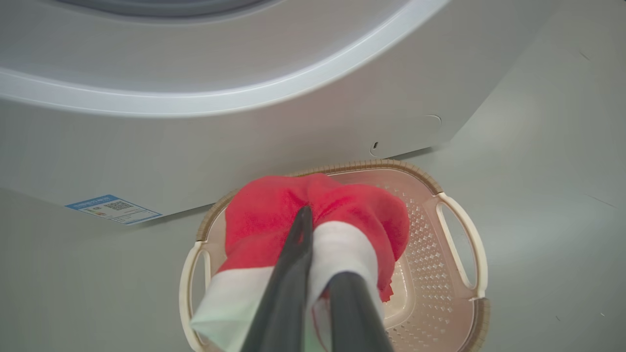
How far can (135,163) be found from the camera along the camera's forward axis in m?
0.25

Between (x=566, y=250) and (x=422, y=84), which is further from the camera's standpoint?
(x=566, y=250)

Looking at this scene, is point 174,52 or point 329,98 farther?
point 329,98

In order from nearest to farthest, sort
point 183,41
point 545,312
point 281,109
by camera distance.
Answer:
1. point 183,41
2. point 281,109
3. point 545,312

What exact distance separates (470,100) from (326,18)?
0.25 m

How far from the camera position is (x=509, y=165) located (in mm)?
424

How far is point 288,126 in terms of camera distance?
26.1 cm

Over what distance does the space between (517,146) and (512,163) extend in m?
0.04

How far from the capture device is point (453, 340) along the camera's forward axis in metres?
0.21

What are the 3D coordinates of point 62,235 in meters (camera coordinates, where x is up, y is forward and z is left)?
(-0.107, 0.387, 0.426)

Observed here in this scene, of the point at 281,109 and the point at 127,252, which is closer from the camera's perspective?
the point at 281,109

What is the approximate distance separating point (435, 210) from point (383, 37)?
0.584ft

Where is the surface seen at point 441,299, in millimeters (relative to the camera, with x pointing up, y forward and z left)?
(-134, 249, -137)

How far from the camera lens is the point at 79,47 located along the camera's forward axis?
15.1cm

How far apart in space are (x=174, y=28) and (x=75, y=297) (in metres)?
0.45

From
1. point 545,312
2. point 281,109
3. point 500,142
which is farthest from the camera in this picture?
point 500,142

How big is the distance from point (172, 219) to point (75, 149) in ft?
0.71

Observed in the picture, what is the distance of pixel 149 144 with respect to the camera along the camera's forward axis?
0.23 m

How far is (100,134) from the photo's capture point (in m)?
0.20

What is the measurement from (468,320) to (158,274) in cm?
40.6

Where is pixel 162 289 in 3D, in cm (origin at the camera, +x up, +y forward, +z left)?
(-17.5, 35.2, 22.5)

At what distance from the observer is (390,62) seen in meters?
0.21

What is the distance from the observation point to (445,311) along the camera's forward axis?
238 mm
